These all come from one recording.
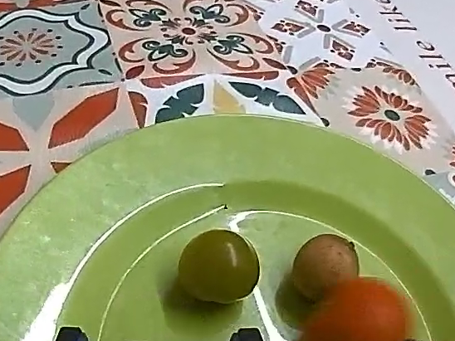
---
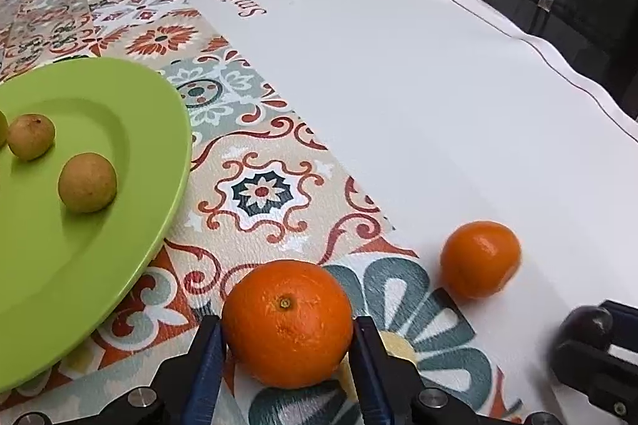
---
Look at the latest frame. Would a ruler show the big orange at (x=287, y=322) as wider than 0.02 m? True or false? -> true
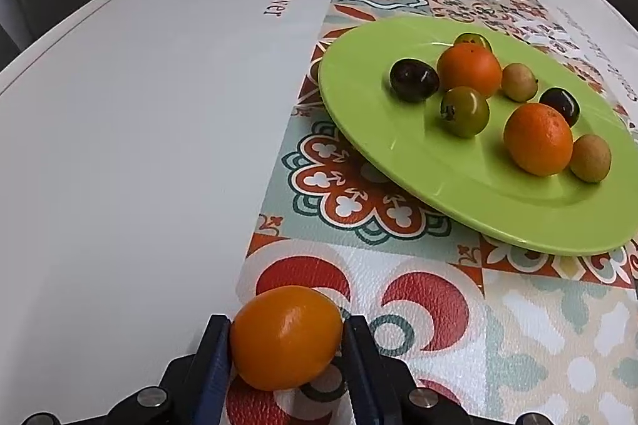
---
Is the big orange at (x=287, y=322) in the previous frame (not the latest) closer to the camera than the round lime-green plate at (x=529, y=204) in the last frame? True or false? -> true
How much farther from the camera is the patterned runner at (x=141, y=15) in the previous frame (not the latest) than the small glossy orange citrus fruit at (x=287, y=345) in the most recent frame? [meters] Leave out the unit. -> 0.20
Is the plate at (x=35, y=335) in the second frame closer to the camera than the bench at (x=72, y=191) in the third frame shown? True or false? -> true
